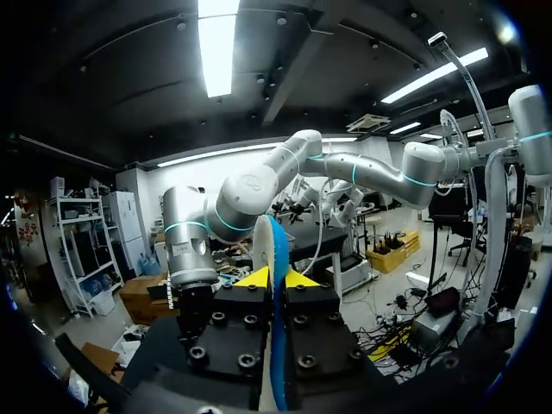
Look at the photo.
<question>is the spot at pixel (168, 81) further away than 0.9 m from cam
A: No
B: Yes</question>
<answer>B</answer>
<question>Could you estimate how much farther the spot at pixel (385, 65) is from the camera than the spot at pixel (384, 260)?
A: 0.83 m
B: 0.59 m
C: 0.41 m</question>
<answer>B</answer>
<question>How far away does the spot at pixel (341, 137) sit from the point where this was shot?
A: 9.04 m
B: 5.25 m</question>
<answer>B</answer>
